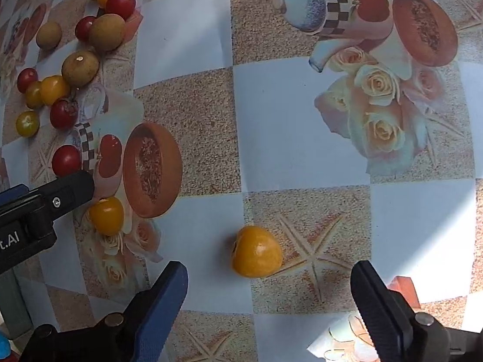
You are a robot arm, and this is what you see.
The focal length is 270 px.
the yellow tomato seen at (256, 255) width across: 2.2 cm.
the red tomato seen at (121, 4) camera depth: 11.9 cm.
range to the bowl seen at (152, 165): 13.8 cm.
